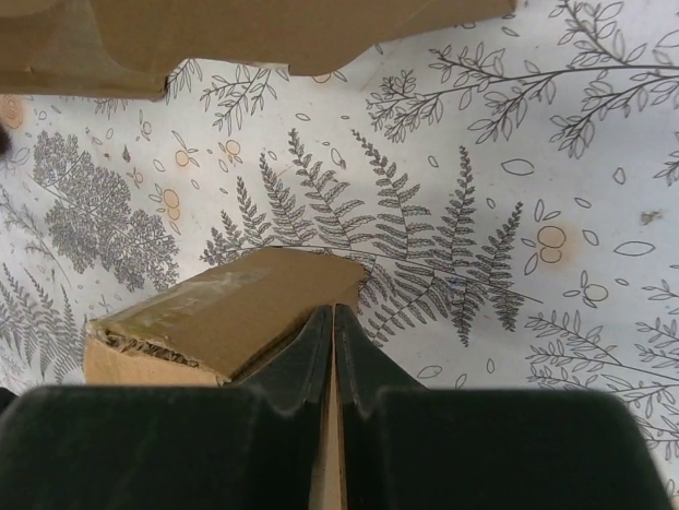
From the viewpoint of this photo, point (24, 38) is 14.6cm away.
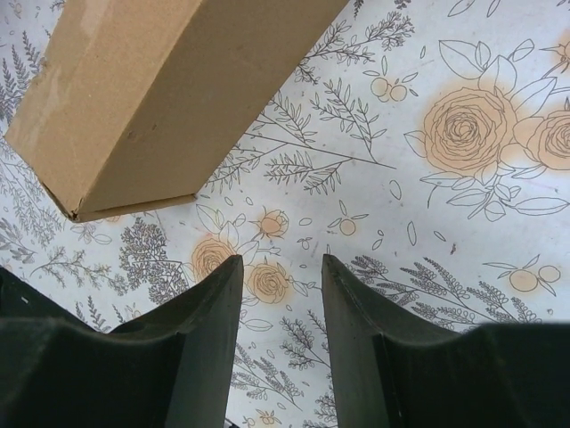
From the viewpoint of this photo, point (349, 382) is 8.6cm away.
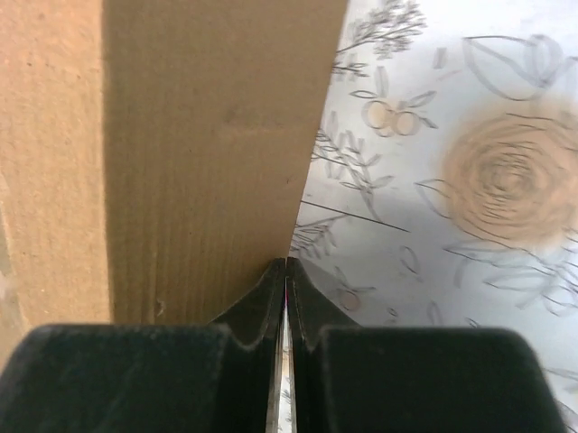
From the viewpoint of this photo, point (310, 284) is 10.9cm away.
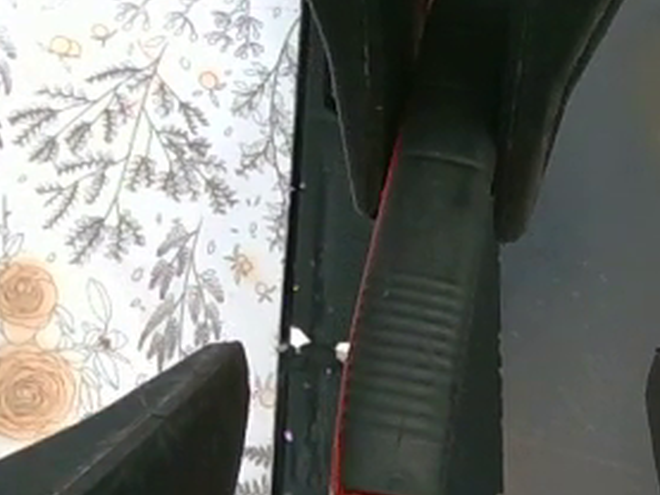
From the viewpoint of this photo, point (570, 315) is 52.5cm away.
